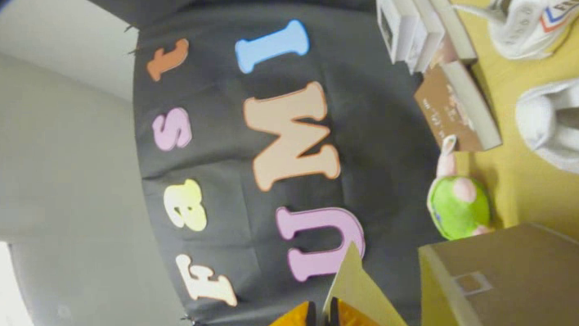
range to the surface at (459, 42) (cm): 33.8
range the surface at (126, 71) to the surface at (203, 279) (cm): 153.8
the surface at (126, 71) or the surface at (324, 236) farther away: surface at (126, 71)
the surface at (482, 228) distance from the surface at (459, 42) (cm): 36.1
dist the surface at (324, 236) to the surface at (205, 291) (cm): 71.7
